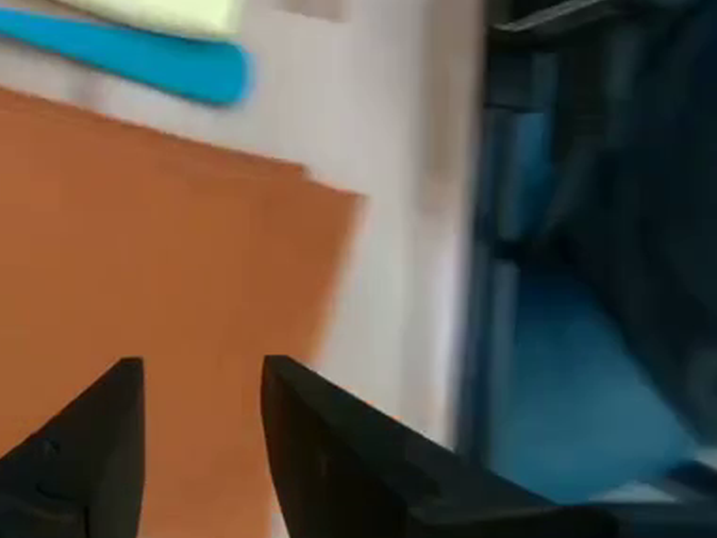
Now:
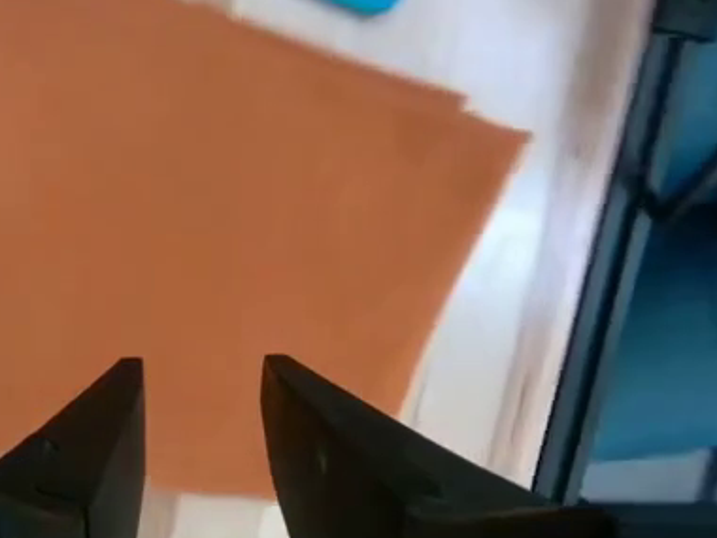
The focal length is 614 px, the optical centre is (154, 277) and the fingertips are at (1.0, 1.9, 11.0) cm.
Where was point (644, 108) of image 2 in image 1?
[488, 171]
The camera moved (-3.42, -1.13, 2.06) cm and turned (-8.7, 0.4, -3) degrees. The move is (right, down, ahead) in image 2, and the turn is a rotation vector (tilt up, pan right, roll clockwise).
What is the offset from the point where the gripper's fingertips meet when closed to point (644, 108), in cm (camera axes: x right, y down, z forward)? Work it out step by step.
In image 1: (488, 171)
Lens distortion: small
With the camera's turn undone = (488, 171) rotated by (8.7, -0.4, 3) degrees = (502, 91)
Shift in x = 502 − 644 = -142 px
Pixels from centre = 502 − 154 = 348 px
Depth = (focal length × move right − pixels from centre × move ahead) ÷ shift = (614 × (-3.42) − 348 × 2.06) ÷ (-142) = (-2099.88 − 716.88) ÷ (-142) = -2816.76 ÷ (-142) = 19.8 cm
Right of the camera ≈ 16.0 cm
Down from the camera ≈ -5.6 cm
Offset = (right, down, depth) − fingertips = (16.0, -5.6, 19.8) − (1.0, 1.9, 11.0) = (15.0, -7.5, 8.8) cm
Is that point where the fingertips would close? no
